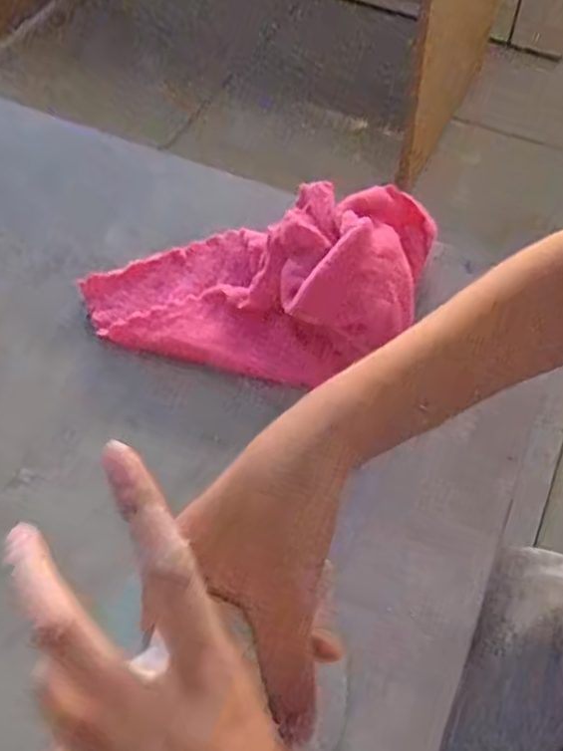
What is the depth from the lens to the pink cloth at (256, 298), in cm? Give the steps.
Edges: (97, 336), (417, 202)
Actual span across the view: about 22.0 cm
Apparent span = sqrt((417 - 97)^2 + (336 - 202)^2) = 347 px
Focal length: about 690 px
Distance from the camera = focal length * actual span / apparent span = 690 * 22.0 / 347 = 43.7 cm
